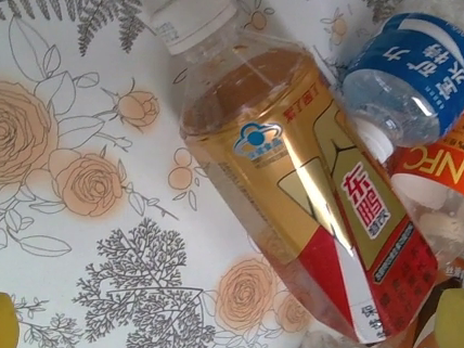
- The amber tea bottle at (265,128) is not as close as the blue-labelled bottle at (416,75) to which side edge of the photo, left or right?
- Right.
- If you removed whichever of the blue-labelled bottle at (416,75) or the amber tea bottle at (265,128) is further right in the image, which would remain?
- The amber tea bottle.
